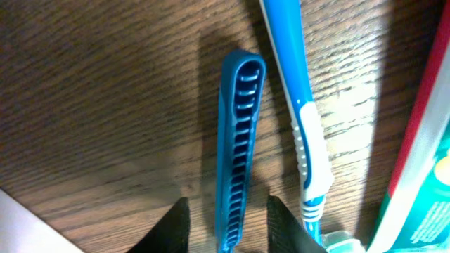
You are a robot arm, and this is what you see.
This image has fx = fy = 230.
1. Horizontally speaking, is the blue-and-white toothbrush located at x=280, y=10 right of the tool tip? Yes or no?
yes
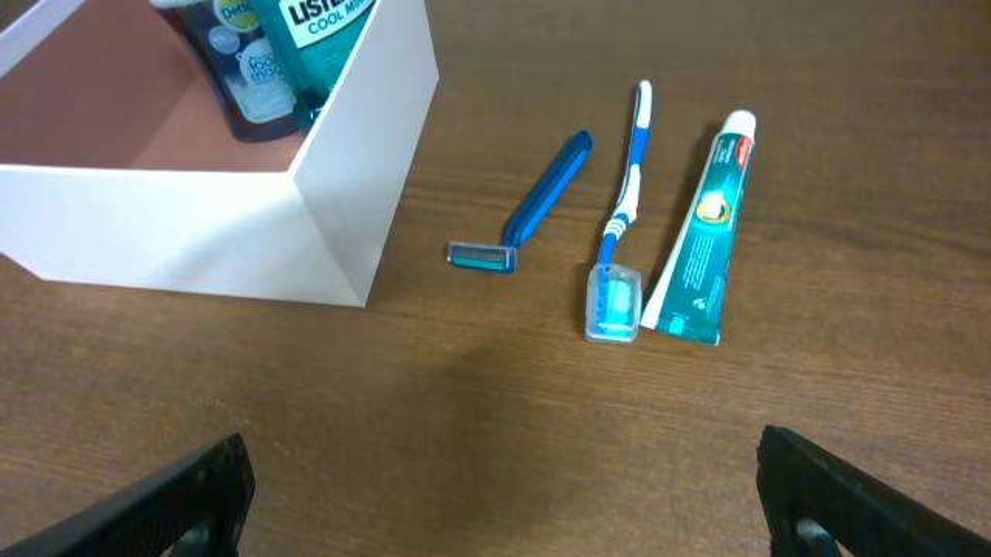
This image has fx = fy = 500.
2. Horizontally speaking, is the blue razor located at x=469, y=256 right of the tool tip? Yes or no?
no
